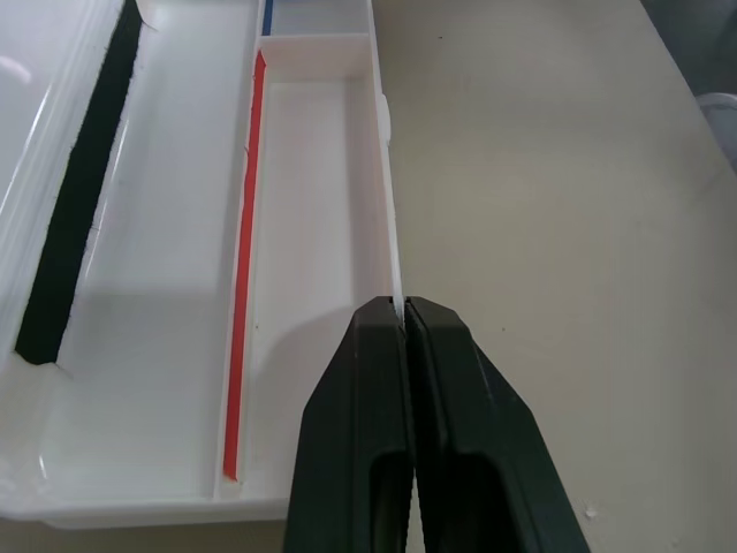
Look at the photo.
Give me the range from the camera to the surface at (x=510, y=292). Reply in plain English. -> Somewhere near 0.126 m.
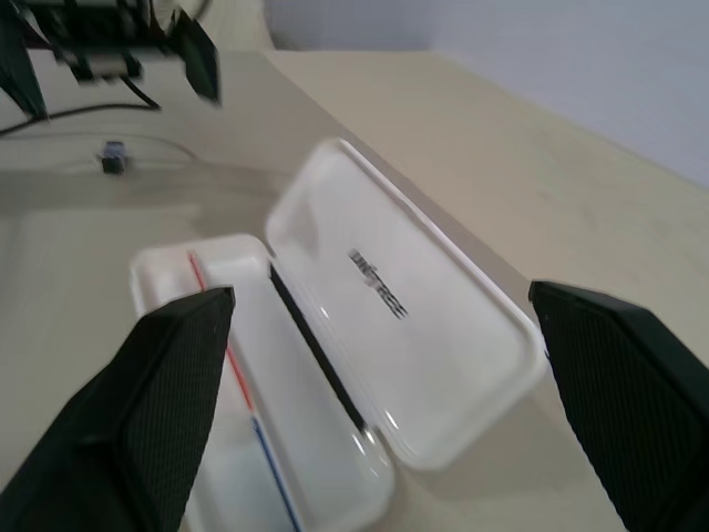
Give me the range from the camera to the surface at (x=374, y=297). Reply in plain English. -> Somewhere near 0.261 m.
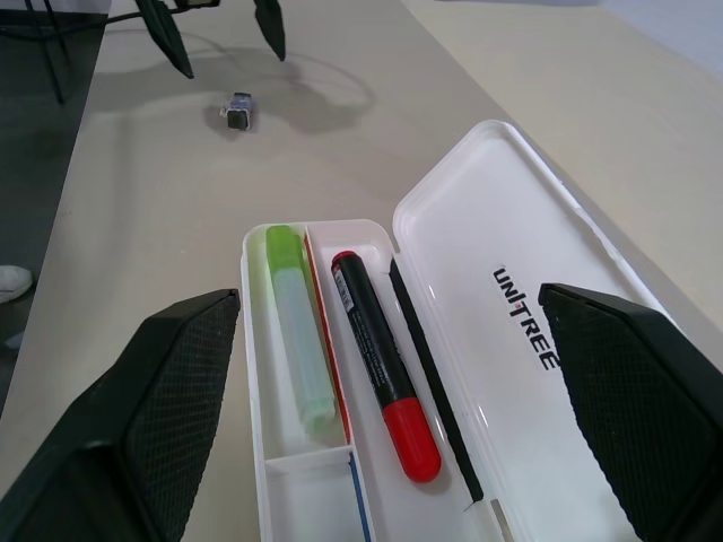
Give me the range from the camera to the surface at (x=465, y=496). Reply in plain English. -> Somewhere near 0.199 m.
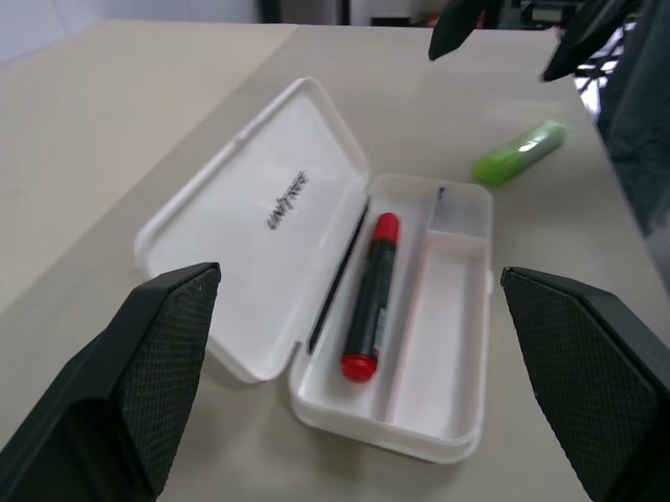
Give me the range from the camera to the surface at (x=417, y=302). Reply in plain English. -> Somewhere near 0.240 m.
